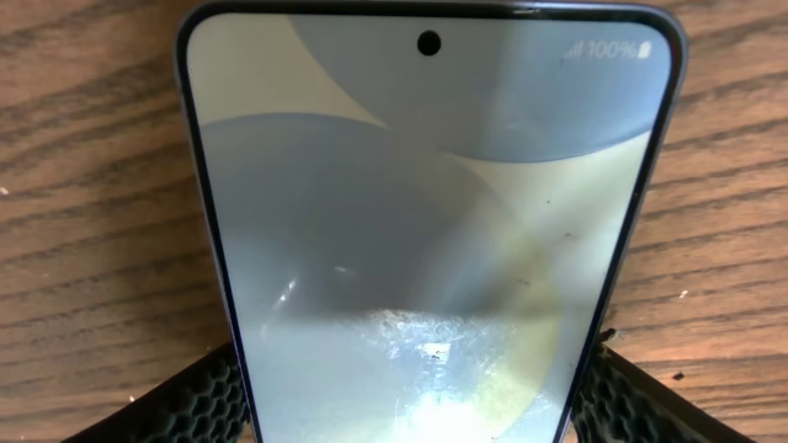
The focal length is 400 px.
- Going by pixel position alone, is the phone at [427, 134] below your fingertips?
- No.
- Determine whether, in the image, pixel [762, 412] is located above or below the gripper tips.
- Below.
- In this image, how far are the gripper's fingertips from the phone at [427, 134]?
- 59 millimetres.
